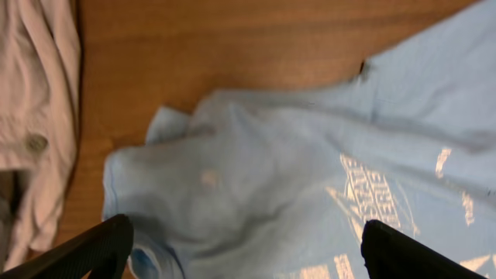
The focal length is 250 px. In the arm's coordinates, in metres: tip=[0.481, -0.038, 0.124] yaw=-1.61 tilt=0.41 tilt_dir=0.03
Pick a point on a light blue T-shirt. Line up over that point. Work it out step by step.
Light blue T-shirt: pixel (259, 178)
Where the gripper would land: (252, 170)
Offset right in the picture: about 0.005 m
Offset up in the picture: about -0.008 m
Picture right, in the arm's axes = (cos(yaw), sin(yaw)) = (cos(-1.61), sin(-1.61)) = (-0.039, -0.999)
Picture up, in the arm's axes = (-sin(yaw), cos(yaw)) = (0.999, -0.039)
Move = offset right * picture right + offset up * picture up = 0.005 * (-0.039, -0.999) + (-0.008) * (0.999, -0.039) = (-0.008, -0.005) m
Target = tip + move = (0.481, -0.038) + (-0.008, -0.005) = (0.473, -0.043) m
Distance to move = sqrt((-0.008)^2 + (-0.005)^2) = 0.009 m
Lined up already (within 0.02 m)? 0.009 < 0.02, so yes
